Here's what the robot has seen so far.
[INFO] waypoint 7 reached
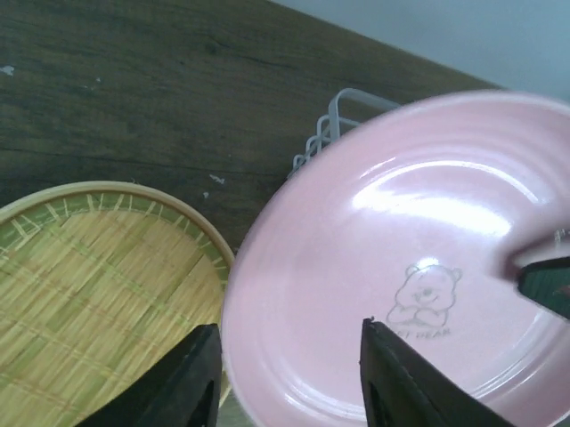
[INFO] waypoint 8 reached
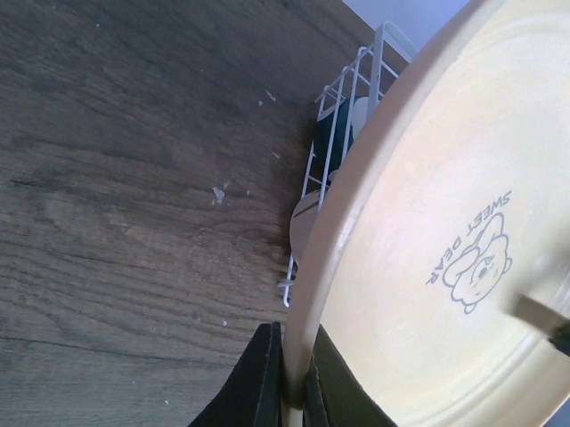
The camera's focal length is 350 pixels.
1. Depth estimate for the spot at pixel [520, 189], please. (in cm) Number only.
13.1
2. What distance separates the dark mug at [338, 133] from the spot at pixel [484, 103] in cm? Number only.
27.2
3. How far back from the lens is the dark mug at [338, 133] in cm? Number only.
36.7
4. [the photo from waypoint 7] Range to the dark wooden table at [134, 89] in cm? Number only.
31.8
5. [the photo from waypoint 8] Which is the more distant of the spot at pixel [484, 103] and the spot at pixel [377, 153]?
spot at pixel [484, 103]
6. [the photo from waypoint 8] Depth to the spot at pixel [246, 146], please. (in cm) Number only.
35.6
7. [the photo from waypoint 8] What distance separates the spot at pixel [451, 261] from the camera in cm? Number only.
12.5
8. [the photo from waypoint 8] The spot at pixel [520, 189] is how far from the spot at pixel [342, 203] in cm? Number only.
10.2
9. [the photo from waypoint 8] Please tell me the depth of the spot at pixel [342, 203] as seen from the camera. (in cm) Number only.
6.7
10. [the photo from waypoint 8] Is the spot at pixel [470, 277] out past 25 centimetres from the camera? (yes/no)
no
